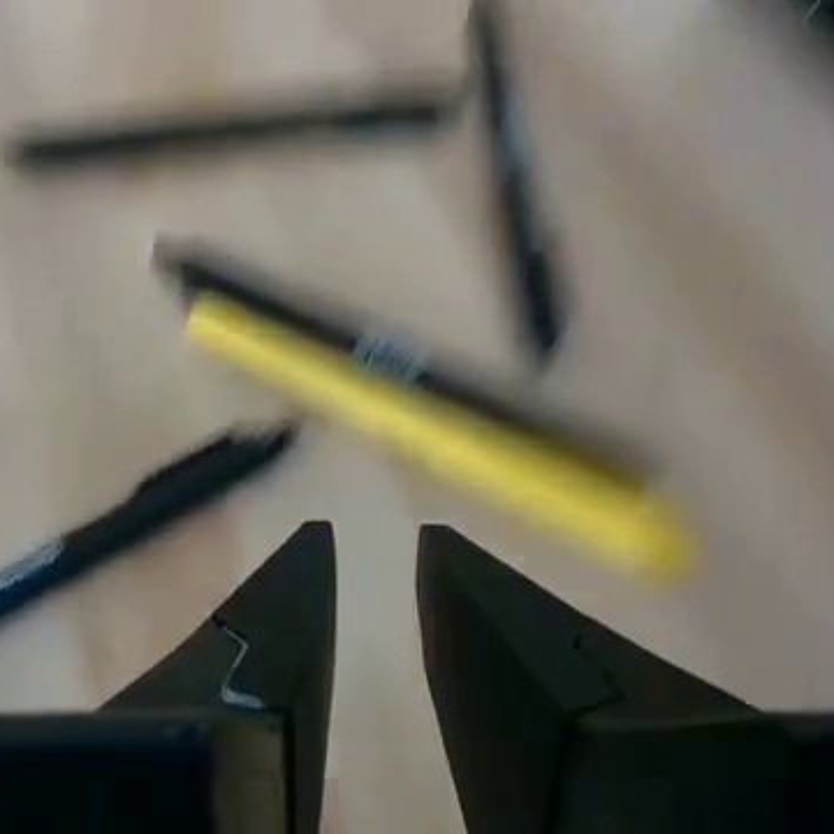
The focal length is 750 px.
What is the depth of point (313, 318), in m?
0.21
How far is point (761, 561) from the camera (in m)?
0.18
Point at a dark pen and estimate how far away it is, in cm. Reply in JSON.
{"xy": [191, 483], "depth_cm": 18.6}
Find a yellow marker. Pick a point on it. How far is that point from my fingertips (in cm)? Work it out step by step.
Where the fingertips would meet: pixel (377, 556), depth: about 11.0 cm
Yellow marker: pixel (582, 501), depth: about 17.7 cm
Forward = object depth - fingertip depth = 17.7 - 11.0 = 6.7 cm
Right of the fingertips: about 5.5 cm
Down from the fingertips: about -0.1 cm
Straight-line distance = sqrt(forward^2 + right^2 + down^2) = sqrt(6.7^2 + 5.5^2 + (-0.1)^2) = 8.7 cm
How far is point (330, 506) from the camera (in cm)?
18.6
